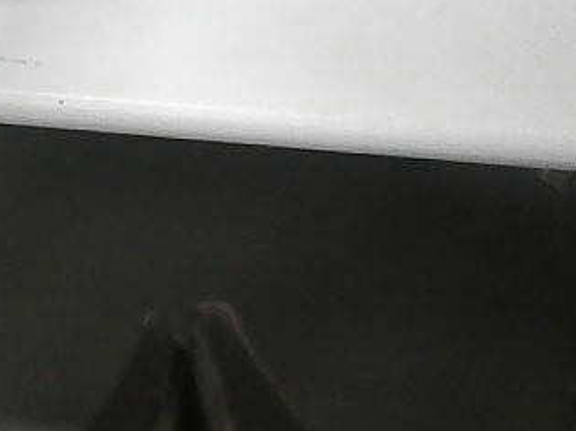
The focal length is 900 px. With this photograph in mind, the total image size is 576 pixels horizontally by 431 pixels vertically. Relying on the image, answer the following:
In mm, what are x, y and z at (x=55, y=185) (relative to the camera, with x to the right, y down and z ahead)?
(-308, -39, 1174)

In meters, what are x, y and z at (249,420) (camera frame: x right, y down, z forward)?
(-0.004, 0.019, 0.085)

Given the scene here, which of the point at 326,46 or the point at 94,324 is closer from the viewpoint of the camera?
the point at 326,46

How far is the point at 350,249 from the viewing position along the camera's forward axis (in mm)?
1161

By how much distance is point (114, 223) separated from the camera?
1.163 metres

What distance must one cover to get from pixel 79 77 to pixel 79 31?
0.081ft

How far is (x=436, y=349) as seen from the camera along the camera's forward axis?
112.5 cm

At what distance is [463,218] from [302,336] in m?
0.254

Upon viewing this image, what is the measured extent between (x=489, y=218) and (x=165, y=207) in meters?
0.409

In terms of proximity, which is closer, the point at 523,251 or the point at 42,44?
the point at 42,44

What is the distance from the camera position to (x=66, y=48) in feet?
1.347

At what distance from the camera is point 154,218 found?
116.8cm

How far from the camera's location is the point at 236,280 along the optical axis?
1.146 metres

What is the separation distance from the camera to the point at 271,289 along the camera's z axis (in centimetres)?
114.3

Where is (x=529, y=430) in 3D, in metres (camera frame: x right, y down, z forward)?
(0.270, 0.241, 1.099)

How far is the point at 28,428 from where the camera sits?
1086 mm

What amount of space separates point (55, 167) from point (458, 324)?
1.788 ft

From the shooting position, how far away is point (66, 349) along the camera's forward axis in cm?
111.6

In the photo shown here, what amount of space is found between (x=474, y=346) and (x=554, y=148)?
749 mm

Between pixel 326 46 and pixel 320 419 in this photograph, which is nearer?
pixel 326 46
